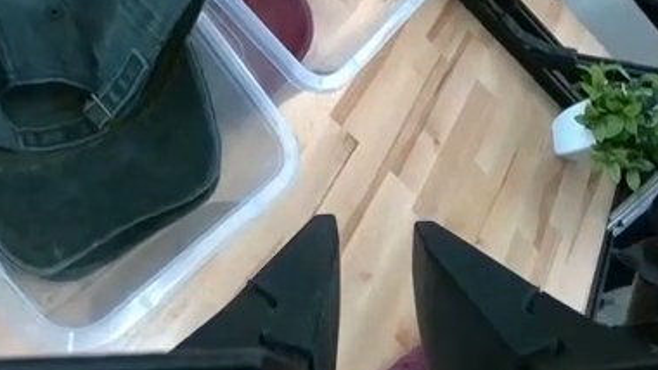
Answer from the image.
Q: What depth does the camera see the spot at (335, 142) at?
A: 56.2 centimetres
Q: Distance, the spot at (428, 33) to the spot at (499, 149)?
A: 16.8 centimetres
Q: Estimate the camera's range to the spot at (428, 33).
A: 67.4 centimetres
